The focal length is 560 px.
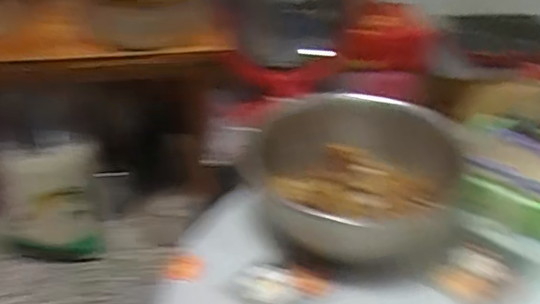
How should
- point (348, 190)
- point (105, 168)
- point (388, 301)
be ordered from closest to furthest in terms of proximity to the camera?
point (388, 301) < point (348, 190) < point (105, 168)

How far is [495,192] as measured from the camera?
2.790 ft

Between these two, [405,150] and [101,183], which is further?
[101,183]

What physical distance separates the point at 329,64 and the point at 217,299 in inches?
40.78

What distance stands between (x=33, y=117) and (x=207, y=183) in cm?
54.1

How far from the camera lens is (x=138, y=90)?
52.90 inches

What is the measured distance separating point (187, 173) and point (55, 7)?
653 mm

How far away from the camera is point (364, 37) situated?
1.738 metres

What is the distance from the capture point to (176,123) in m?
1.459

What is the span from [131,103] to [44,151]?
0.229m

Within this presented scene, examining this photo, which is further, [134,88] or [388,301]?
[134,88]

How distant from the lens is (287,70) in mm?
1508

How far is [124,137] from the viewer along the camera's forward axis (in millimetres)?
1471

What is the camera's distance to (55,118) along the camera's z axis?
124.3 cm

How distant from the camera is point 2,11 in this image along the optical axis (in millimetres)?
976

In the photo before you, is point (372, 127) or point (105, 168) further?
point (105, 168)

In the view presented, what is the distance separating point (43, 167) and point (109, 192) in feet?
0.838

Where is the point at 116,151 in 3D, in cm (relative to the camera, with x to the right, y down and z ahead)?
(-40.7, -0.1, 149.5)

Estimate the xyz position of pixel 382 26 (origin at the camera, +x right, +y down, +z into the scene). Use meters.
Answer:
(0.354, -0.396, 1.767)

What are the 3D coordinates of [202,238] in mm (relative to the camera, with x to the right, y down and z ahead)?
(-101, 129, 842)

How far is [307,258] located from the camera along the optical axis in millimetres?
804

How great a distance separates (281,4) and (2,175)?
814 mm

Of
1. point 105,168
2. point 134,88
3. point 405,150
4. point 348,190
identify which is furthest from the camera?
point 105,168
